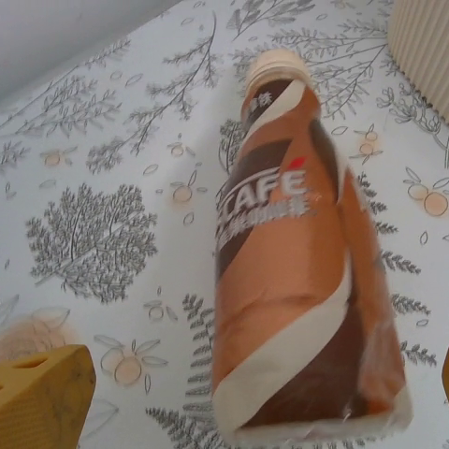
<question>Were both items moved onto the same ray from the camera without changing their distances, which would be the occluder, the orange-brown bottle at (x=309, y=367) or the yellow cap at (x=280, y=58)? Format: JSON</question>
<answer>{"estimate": "the orange-brown bottle"}</answer>
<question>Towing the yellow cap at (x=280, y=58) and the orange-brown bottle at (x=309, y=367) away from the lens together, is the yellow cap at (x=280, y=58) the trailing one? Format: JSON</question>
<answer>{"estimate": "no"}</answer>
